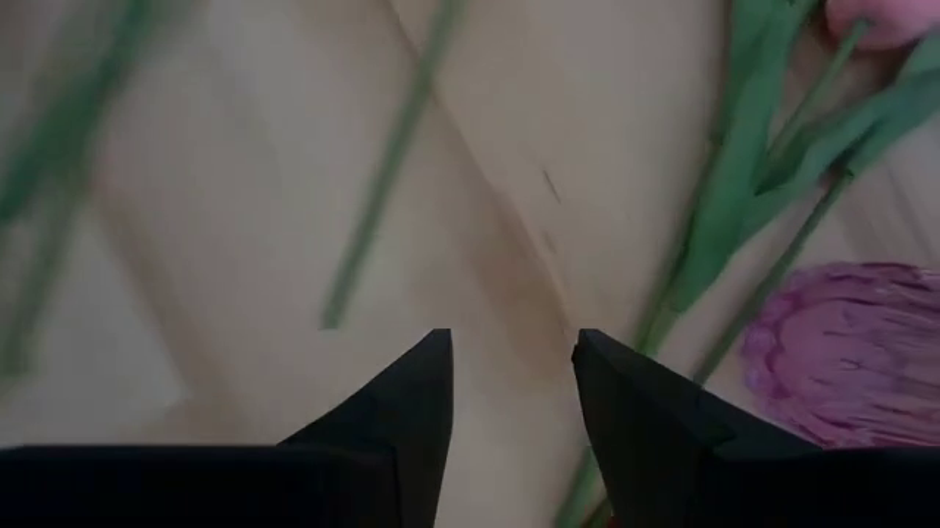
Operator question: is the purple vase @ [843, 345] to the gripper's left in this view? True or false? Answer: False.
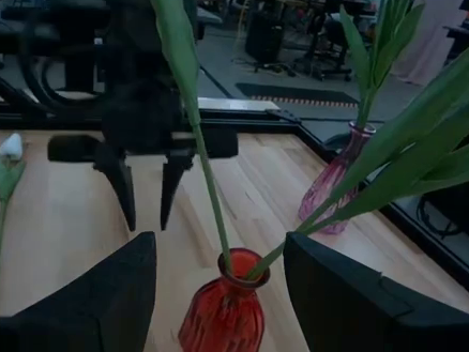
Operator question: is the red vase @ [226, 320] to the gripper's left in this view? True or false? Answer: False.
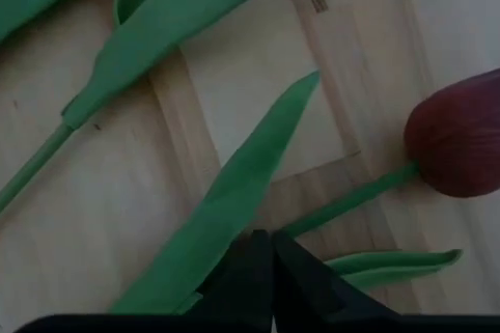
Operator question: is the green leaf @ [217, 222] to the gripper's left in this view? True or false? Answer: True.
